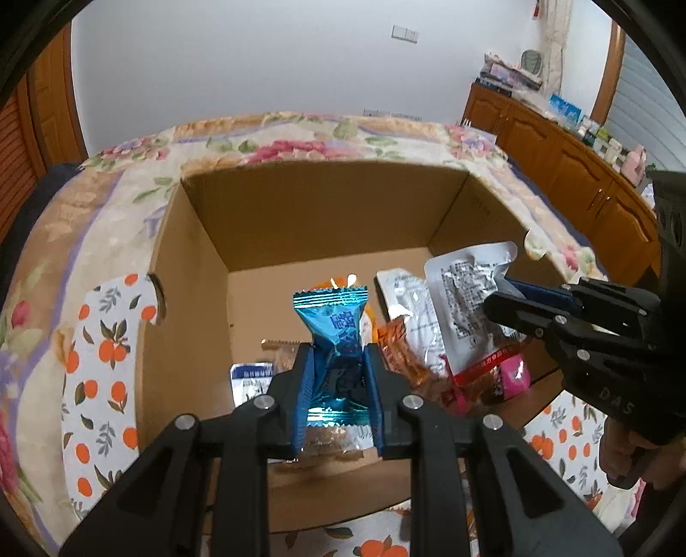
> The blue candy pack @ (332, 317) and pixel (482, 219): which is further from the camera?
Between the blue candy pack @ (332, 317) and pixel (482, 219), the greater distance from the camera belongs to pixel (482, 219).
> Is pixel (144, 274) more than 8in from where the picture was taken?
Yes.
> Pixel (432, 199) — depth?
Pixel (432, 199) lies at roughly 11.2in from the camera.
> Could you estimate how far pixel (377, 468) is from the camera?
In camera coordinates, pixel (377, 468) has a depth of 6.1in.
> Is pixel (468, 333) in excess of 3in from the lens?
Yes.
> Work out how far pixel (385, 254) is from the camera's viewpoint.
The range from the camera to pixel (385, 254) is 13.0in.
